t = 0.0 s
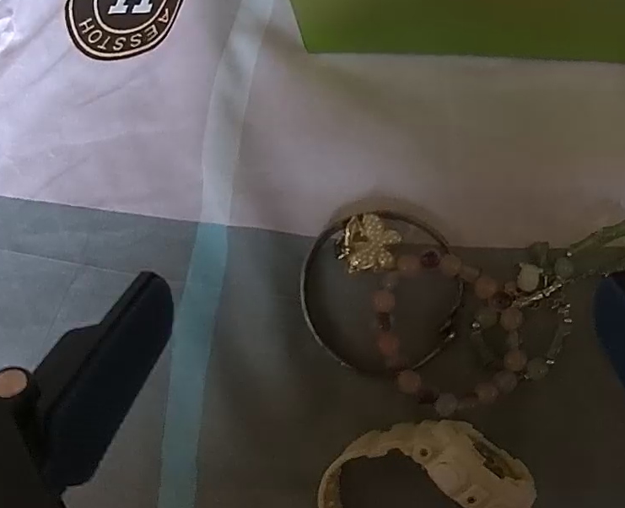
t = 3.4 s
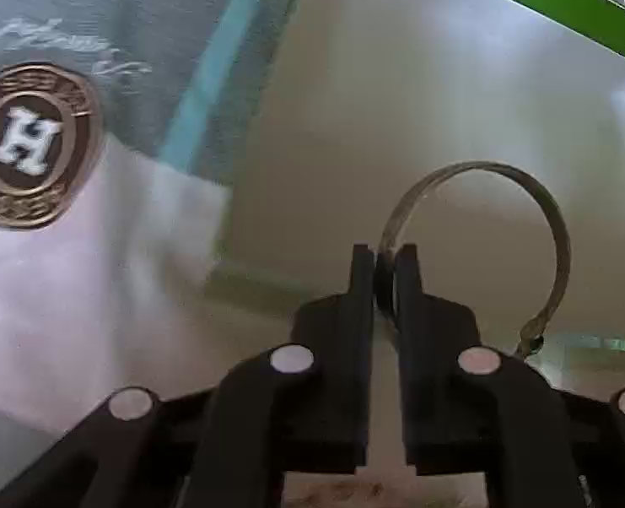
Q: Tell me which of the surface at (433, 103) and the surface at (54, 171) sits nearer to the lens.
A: the surface at (54, 171)
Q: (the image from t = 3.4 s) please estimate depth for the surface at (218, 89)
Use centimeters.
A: 23.7 cm
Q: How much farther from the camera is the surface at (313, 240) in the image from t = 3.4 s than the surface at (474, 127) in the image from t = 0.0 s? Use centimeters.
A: 4.2 cm
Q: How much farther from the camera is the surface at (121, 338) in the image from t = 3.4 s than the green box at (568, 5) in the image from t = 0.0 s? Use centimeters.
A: 5.0 cm
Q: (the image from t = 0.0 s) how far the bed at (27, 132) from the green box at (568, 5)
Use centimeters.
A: 24.5 cm
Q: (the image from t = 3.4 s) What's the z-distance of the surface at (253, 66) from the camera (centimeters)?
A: 24.5 cm
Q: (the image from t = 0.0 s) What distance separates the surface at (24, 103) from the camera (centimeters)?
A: 22.8 cm
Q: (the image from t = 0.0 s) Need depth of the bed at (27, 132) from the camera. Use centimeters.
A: 22.4 cm
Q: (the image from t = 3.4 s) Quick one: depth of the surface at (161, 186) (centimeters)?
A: 21.9 cm
